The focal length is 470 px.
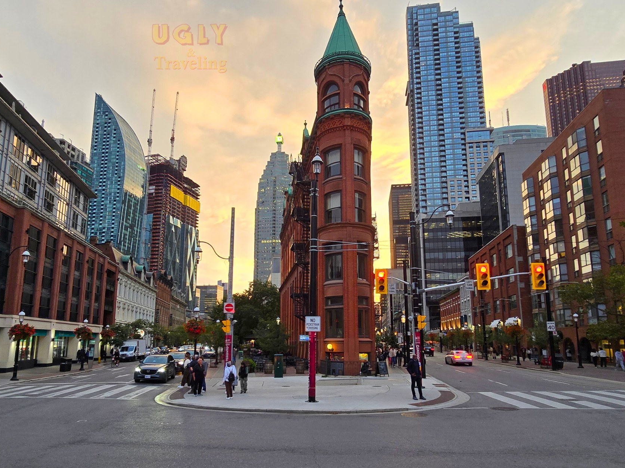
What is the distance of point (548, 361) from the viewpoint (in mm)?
42713

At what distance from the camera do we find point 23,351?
142 feet

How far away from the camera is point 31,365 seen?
4446 cm

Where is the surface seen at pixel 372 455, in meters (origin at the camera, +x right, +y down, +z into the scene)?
(1.22, 4.47, 9.45)

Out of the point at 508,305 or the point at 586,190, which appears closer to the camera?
the point at 586,190

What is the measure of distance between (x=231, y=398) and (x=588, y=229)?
5007 cm

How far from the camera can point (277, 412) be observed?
1599 cm

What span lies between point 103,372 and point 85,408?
83.3 feet

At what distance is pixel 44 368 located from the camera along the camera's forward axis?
148 feet

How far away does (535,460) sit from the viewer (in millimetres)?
9104

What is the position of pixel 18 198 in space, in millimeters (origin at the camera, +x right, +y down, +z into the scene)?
(-28957, -3535, 46008)

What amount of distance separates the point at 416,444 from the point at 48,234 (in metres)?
47.4

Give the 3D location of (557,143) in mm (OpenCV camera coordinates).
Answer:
(32441, -11937, 62161)

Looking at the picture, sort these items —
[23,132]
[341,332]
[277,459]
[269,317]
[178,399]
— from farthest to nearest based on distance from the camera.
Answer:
[269,317] → [23,132] → [341,332] → [178,399] → [277,459]

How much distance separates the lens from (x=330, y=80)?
35.8 meters

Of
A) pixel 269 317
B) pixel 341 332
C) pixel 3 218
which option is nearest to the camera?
pixel 341 332

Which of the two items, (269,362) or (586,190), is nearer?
(269,362)

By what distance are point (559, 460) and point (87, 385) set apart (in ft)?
81.6

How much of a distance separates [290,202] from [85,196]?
1228 inches

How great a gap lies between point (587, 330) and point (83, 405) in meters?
39.5

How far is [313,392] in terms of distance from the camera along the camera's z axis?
59.4 ft

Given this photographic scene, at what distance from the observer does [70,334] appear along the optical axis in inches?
2139
